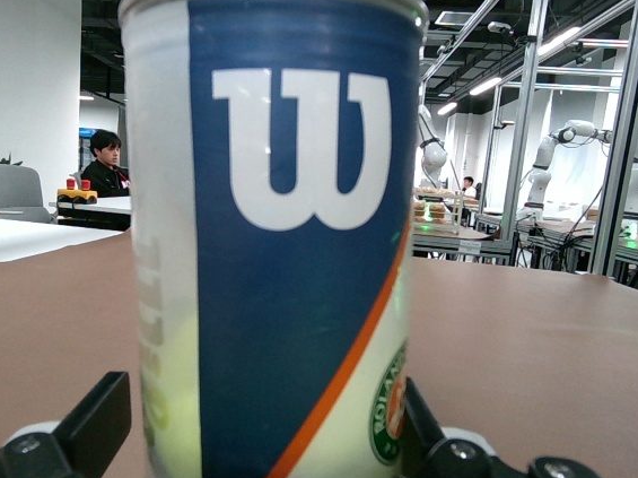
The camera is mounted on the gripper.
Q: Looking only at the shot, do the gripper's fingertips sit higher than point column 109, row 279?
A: No.
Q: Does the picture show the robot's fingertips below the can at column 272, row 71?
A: Yes.
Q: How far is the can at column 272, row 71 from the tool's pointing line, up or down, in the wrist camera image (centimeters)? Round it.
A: I'd say 10 cm up.
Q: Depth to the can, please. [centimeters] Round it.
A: Roughly 8 cm.
